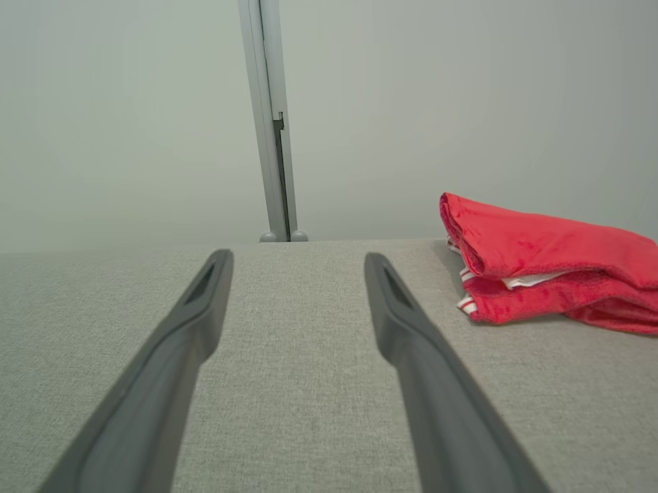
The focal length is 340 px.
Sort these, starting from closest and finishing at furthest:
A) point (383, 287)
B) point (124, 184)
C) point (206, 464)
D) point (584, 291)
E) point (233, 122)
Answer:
point (383, 287), point (206, 464), point (584, 291), point (233, 122), point (124, 184)

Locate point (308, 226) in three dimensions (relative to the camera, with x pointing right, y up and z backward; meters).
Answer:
(-0.049, 0.046, -0.772)

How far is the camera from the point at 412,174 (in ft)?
2.32

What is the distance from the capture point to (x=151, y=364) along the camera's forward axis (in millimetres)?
65

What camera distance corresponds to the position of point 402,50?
60.4 cm

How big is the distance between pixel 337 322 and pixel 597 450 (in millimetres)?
189

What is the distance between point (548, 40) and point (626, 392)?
1.969ft

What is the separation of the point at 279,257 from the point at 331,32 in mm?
435

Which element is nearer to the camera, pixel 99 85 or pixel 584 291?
pixel 584 291

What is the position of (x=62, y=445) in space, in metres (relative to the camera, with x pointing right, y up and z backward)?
(-0.174, -0.131, -0.201)

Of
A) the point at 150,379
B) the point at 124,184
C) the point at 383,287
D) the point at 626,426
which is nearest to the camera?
the point at 150,379

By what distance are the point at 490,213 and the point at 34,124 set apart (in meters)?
0.91

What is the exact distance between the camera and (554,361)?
26.4cm

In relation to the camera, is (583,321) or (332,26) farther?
(332,26)

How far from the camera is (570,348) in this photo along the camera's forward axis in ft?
0.91

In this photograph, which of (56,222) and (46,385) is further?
(56,222)

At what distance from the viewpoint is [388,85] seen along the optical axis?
2.071 ft

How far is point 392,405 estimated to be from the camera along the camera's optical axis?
0.755 feet

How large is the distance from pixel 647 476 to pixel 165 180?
813 mm

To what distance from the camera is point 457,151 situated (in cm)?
68.0

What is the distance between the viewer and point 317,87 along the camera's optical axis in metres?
0.64

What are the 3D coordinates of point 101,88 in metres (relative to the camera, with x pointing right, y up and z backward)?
(-0.468, 0.326, -0.643)

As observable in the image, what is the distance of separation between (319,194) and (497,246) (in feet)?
1.53
